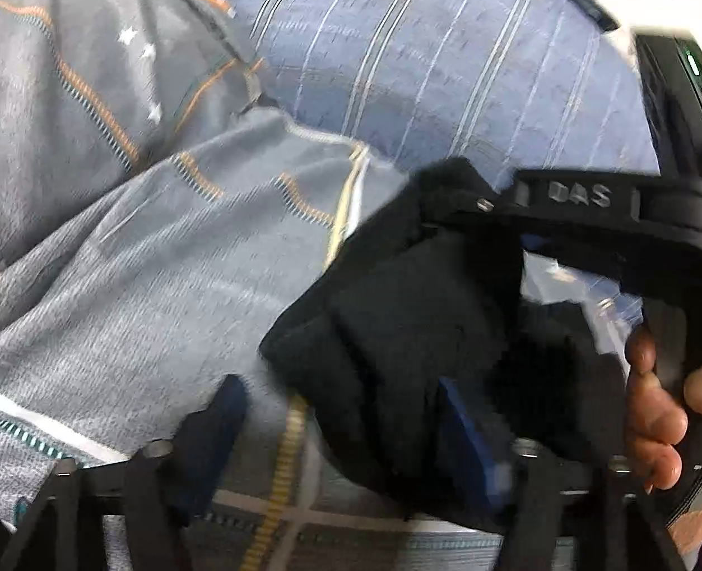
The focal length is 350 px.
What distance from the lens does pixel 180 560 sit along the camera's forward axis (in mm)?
42

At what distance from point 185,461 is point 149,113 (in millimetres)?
228

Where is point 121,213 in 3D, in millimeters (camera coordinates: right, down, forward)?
(-122, -38, 152)

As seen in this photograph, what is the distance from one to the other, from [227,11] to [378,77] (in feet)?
0.697

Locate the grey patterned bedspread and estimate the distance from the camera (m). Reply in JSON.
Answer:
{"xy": [95, 280], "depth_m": 0.124}

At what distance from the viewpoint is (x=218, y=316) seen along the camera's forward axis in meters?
0.155

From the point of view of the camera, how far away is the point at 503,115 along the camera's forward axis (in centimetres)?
41.7

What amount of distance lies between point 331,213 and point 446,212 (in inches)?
5.01

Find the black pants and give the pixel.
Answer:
(403, 347)

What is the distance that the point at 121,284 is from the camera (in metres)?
0.133

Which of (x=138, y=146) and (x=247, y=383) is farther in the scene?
(x=138, y=146)

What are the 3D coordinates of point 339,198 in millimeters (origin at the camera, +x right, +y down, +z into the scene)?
(-9, -72, 282)

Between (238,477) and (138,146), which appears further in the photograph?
(138,146)

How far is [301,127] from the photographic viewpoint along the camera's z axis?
0.390 meters

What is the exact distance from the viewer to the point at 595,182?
93 millimetres

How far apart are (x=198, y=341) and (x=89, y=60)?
198 millimetres

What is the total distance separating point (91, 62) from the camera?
140 millimetres

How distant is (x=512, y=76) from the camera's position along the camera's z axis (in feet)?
1.287

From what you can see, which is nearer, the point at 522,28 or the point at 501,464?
the point at 501,464
